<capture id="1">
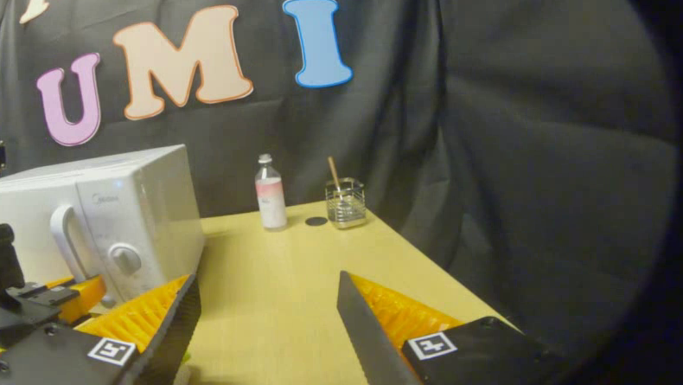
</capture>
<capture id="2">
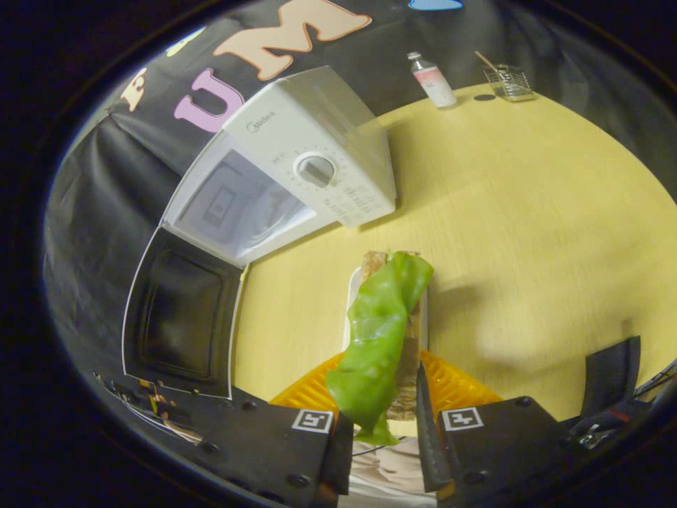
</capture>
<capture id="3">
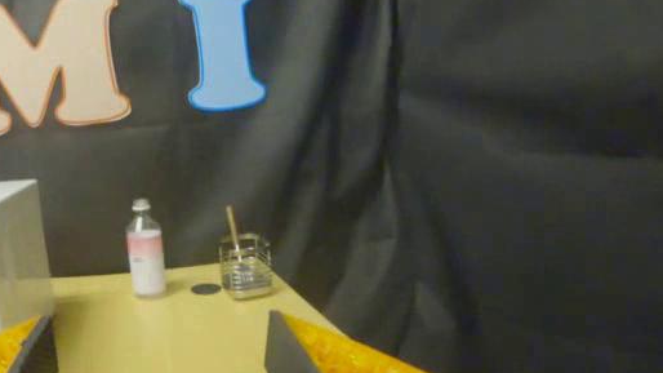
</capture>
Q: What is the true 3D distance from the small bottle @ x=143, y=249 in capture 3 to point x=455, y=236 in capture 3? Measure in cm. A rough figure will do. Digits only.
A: 64
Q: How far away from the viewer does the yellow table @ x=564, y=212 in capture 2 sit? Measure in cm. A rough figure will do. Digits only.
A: 15
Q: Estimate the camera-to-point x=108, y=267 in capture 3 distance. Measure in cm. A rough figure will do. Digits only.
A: 74
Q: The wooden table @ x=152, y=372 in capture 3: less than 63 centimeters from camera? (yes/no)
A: yes
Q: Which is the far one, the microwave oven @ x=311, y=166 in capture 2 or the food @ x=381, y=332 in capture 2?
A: microwave oven
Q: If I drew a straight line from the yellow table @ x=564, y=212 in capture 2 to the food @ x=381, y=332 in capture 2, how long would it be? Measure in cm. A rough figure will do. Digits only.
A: 24
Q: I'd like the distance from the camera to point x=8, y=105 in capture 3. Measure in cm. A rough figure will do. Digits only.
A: 59
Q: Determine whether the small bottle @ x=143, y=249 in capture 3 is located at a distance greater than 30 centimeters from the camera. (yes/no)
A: yes
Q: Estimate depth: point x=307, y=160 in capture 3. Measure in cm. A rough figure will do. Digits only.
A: 88
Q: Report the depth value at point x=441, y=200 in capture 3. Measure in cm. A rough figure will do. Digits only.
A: 90
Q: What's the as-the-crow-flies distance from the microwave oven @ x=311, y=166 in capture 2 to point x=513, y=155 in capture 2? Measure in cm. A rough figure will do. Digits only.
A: 28
